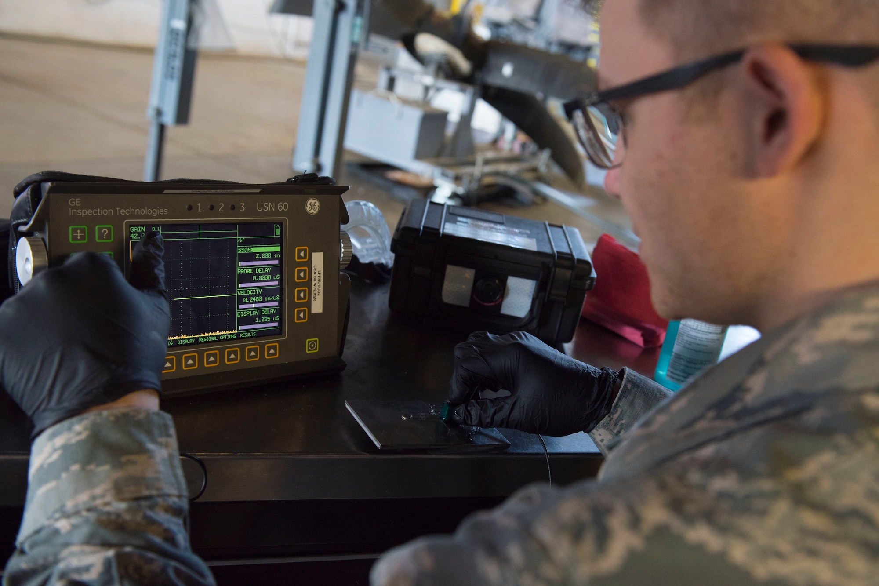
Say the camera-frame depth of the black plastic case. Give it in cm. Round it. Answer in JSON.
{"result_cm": 103}
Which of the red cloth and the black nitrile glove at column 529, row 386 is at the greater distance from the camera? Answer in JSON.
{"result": "red cloth"}
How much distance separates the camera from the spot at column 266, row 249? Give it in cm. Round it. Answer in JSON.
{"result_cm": 84}
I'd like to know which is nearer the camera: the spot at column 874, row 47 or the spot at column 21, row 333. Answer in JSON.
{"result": "spot at column 874, row 47"}
